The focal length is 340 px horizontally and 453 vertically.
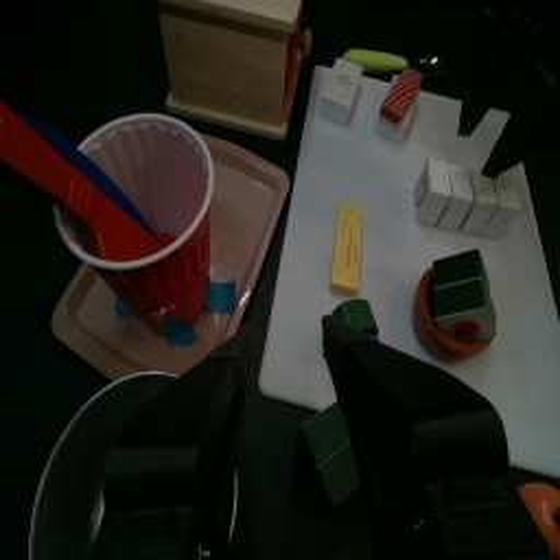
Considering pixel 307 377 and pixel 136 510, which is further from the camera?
pixel 307 377

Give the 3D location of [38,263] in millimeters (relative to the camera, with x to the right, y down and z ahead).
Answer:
(-223, -13, 312)

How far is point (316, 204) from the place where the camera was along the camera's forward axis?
0.35m

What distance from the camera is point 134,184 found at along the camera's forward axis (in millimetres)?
269

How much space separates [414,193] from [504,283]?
110mm

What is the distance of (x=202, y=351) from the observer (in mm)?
291

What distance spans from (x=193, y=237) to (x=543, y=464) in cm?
30.1

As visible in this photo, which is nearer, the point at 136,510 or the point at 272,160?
the point at 136,510

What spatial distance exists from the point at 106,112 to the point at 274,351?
28.7 centimetres

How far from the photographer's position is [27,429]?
10.18 inches

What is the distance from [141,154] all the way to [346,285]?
0.611 feet

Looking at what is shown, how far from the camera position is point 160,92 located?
16.01 inches

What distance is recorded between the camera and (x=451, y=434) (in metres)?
0.07

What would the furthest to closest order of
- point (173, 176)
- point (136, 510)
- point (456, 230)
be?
point (456, 230) → point (173, 176) → point (136, 510)

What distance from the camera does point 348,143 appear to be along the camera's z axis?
390 millimetres

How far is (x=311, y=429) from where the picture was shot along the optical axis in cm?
23.5

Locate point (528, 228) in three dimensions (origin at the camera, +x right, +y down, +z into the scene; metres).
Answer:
(0.264, -0.043, 0.362)

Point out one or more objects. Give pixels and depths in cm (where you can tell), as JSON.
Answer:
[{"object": "red cup", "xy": [143, 208]}, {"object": "wooden box", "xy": [230, 55], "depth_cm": 35.9}]
